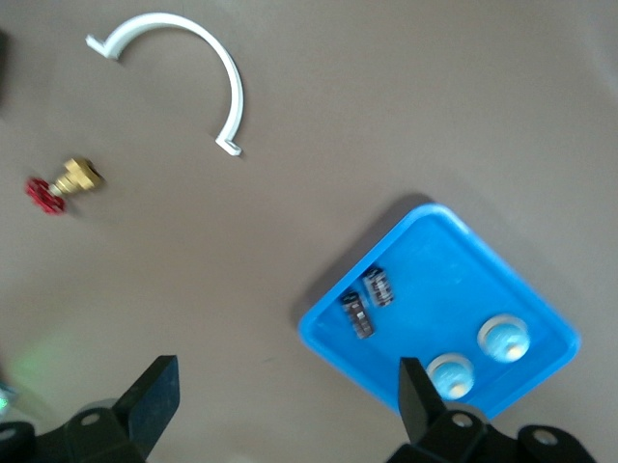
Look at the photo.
Please tell me the depth of the spot at pixel (x=112, y=411) as seen from the camera. Give it in cm. Number only.
11.3
Depth to the spot at pixel (x=556, y=69), please. Give it in cm. Number only.
42.9
how far between the spot at pixel (x=473, y=77) and the spot at pixel (x=398, y=268)
Give it in cm. Number only.
25.3
Depth of the spot at pixel (x=192, y=270) from the viewer? Give it in cm. Number only.
51.9
Estimate the camera's range to the spot at pixel (x=398, y=268). Give it in cm. Number only.
51.3
Could you work out the distance between the spot at pixel (x=192, y=270) and the spot at pixel (x=556, y=69)? Give it in cm. Number only.
51.7
quick q: the spot at pixel (x=553, y=176) under 100 cm from the cam?
yes
